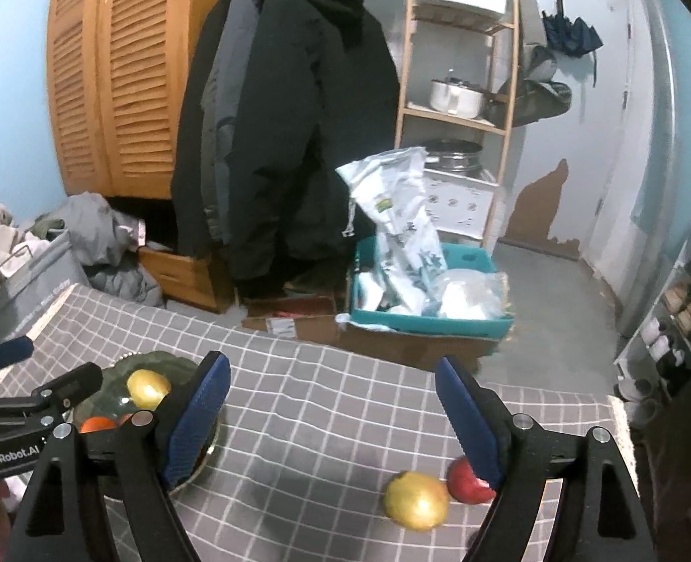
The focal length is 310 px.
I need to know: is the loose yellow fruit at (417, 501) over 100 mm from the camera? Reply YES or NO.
YES

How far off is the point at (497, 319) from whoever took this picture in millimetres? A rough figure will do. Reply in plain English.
591 mm from the camera.

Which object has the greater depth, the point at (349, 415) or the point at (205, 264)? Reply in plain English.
Probably the point at (205, 264).

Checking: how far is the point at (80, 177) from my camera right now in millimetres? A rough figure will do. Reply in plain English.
Around 782 mm.

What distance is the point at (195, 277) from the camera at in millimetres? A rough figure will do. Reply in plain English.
The point at (195, 277) sits about 924 mm away.

